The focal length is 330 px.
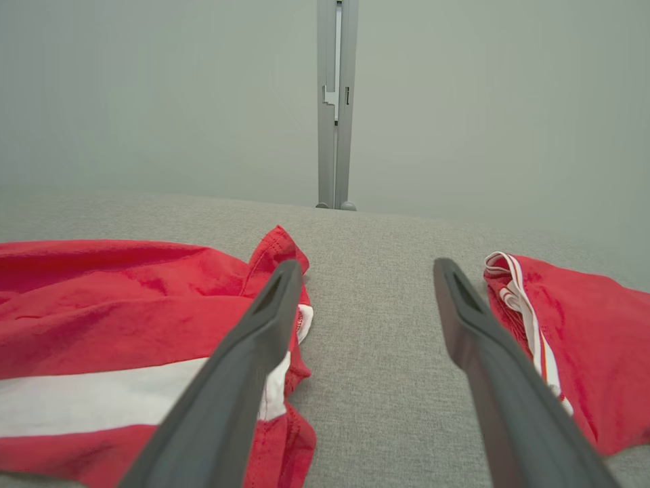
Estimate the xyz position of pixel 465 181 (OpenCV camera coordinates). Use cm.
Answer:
(32.7, -14.6, 75.2)

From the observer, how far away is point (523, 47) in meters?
0.606

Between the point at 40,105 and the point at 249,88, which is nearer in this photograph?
the point at 249,88

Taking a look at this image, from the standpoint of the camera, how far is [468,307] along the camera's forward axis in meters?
0.080

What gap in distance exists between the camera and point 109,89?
77.7 cm

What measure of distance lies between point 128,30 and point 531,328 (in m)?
0.893

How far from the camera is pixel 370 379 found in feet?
0.758

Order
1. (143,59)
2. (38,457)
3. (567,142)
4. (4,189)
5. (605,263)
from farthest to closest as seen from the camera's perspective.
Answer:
(143,59) > (567,142) > (4,189) > (605,263) > (38,457)

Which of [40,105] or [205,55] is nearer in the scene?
[205,55]

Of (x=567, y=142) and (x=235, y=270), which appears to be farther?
(x=567, y=142)

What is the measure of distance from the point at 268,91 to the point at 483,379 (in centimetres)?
76.5

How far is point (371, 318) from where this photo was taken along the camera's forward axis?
28.1cm

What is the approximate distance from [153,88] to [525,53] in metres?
0.787

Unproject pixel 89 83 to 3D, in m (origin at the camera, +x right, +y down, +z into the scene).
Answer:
(-0.531, -0.364, 0.776)

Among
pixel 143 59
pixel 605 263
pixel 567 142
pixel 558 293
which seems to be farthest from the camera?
pixel 143 59

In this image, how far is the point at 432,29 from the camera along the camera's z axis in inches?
24.49

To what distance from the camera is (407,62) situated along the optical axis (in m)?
0.657

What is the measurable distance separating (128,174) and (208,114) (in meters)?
0.283

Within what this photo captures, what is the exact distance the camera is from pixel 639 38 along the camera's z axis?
559 millimetres

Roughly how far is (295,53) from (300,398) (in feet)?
2.213

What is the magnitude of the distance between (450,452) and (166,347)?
18.4 centimetres

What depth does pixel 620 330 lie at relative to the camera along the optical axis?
23.1 cm

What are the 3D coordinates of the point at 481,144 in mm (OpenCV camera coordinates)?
(344, -221, 706)
